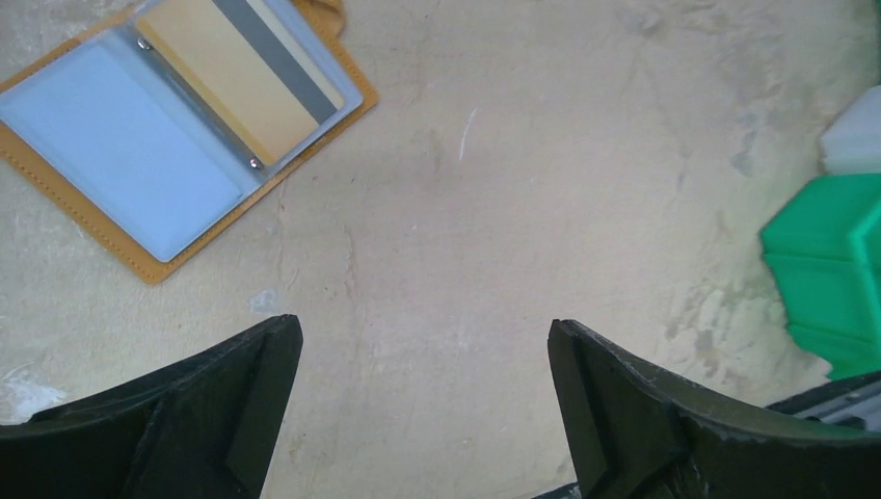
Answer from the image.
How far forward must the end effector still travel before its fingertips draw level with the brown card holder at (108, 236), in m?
Roughly 0.07 m ahead of the tips.
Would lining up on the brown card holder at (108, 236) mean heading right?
no
